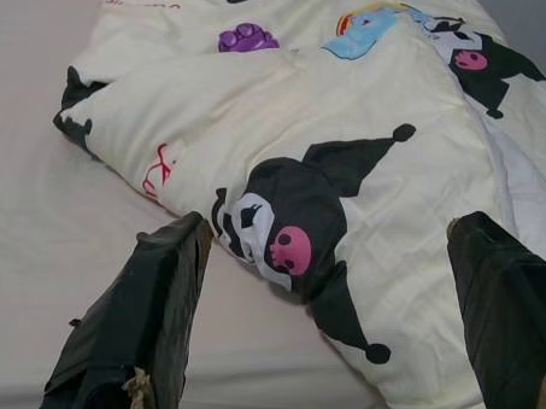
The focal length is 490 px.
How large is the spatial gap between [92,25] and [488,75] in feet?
2.06

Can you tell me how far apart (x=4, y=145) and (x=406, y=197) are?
0.51 metres

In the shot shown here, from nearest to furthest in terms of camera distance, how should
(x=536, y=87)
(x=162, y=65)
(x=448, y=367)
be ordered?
(x=448, y=367), (x=162, y=65), (x=536, y=87)

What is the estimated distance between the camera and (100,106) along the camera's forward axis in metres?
0.53

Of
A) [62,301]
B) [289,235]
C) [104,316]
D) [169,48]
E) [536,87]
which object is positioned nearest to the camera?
[104,316]

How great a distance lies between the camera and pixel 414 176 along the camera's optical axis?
35.8 cm

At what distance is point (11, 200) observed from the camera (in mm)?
549

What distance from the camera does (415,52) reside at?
448mm

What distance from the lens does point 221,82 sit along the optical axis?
0.49 meters

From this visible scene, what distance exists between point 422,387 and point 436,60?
0.28 meters

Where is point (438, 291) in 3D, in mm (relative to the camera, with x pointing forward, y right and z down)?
(328, 111, 58)

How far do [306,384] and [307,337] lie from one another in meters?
0.04

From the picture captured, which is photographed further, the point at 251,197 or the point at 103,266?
the point at 103,266

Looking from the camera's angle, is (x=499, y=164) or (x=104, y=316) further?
(x=499, y=164)

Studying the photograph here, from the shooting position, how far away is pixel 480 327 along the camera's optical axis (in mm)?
90

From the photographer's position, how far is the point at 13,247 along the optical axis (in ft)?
1.66

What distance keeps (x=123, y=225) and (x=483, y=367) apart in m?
0.47

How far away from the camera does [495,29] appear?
66.8cm

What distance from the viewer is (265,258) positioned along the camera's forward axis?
1.292 ft

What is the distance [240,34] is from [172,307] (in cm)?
63.0

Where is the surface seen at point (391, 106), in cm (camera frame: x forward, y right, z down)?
(41.3, 10.2, -8.4)

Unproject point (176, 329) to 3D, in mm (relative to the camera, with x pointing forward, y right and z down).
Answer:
(81, -16, 20)

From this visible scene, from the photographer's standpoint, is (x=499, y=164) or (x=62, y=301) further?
(x=62, y=301)
